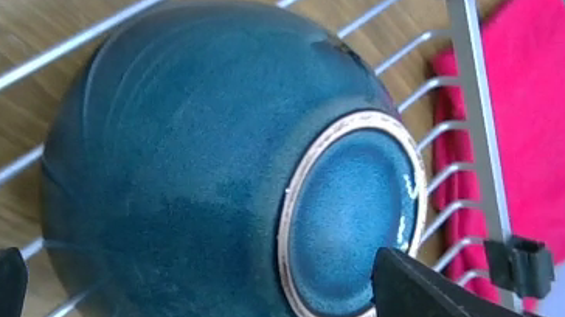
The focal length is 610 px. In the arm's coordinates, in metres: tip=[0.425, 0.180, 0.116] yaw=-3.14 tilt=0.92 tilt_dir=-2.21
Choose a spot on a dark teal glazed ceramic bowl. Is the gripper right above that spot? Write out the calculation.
Dark teal glazed ceramic bowl: pixel (235, 167)
Going straight down, the gripper lands at: (195, 262)
Gap right in the image ≈ 0.009 m
Gap up in the image ≈ 0.023 m
Image right, in the arm's axes = (cos(yaw), sin(yaw)) = (cos(-3.14), sin(-3.14)) = (-1.000, -0.002)
Image up, in the arm's axes = (-sin(yaw), cos(yaw)) = (0.002, -1.000)
Move = gap right · image right + gap up · image up = 0.009 · (-1.000, -0.002) + 0.023 · (0.002, -1.000) = (-0.009, -0.023) m
Goal = tip + move = (0.425, 0.180) + (-0.009, -0.023) = (0.416, 0.157) m
Distance to move = √((-0.009)² + (-0.023)²) = 0.025 m
Lined up (within 0.02 m)? 0.025 ≥ 0.02, so no
